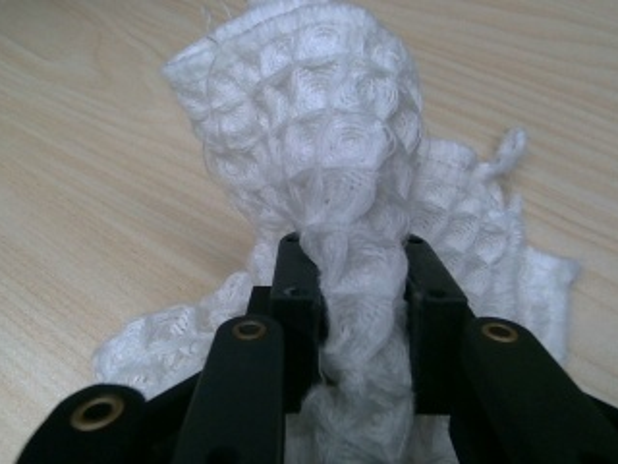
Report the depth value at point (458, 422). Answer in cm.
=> 6.9
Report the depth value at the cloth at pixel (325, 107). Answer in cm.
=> 7.4
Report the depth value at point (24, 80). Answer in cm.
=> 17.4
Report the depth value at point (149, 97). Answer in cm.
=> 16.8
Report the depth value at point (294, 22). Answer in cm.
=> 7.9
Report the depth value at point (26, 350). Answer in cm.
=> 12.4
